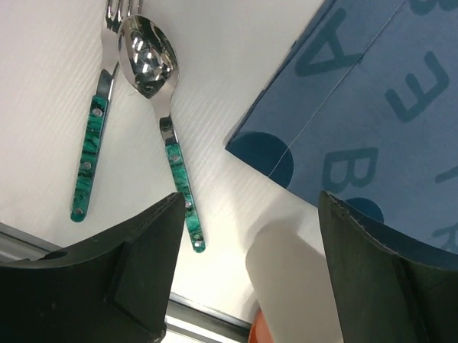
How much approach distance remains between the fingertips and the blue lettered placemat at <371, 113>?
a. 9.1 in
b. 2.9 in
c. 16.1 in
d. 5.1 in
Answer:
d. 5.1 in
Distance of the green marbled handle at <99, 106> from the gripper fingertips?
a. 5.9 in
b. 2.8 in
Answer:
a. 5.9 in
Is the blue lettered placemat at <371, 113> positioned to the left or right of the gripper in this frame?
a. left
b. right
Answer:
b. right
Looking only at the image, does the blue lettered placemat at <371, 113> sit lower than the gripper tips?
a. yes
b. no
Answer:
b. no
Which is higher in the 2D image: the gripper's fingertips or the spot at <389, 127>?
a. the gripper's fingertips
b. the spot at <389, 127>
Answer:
b. the spot at <389, 127>
